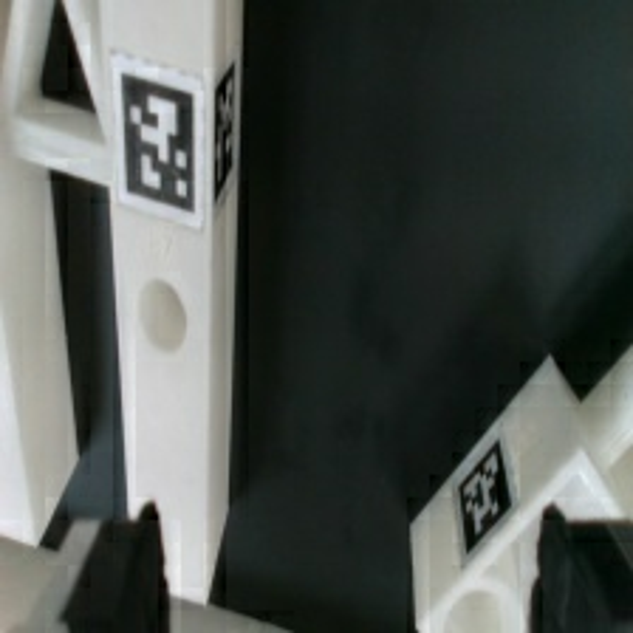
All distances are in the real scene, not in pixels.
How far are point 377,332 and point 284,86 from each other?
0.06 m

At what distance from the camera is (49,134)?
0.14m

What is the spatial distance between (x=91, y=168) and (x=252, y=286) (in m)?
0.06

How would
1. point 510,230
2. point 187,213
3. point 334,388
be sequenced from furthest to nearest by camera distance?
point 334,388 > point 510,230 > point 187,213

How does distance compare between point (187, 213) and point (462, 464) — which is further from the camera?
point (462, 464)

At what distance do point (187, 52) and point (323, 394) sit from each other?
0.09m

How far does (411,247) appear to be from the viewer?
0.520 feet

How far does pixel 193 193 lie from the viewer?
128 millimetres

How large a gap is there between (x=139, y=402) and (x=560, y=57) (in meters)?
0.15

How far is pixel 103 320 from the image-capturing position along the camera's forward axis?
0.598ft

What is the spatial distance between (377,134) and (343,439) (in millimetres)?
75

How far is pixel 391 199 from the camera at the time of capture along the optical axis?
0.15 metres

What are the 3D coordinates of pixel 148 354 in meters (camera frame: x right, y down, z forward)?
(-0.057, 0.008, 0.146)

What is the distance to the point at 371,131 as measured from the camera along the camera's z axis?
148 millimetres

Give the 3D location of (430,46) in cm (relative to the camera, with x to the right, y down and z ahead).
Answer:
(3.4, -4.6, 13.8)

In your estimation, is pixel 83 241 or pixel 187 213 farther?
pixel 83 241

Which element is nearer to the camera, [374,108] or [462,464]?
[374,108]

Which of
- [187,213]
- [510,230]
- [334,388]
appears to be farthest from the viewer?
[334,388]

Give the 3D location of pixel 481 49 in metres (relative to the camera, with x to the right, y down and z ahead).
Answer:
(0.049, -0.045, 0.137)

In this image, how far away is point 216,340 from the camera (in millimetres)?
150

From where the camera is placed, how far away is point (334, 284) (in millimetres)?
166

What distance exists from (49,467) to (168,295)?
0.09 metres

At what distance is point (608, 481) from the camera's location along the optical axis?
14.7 cm
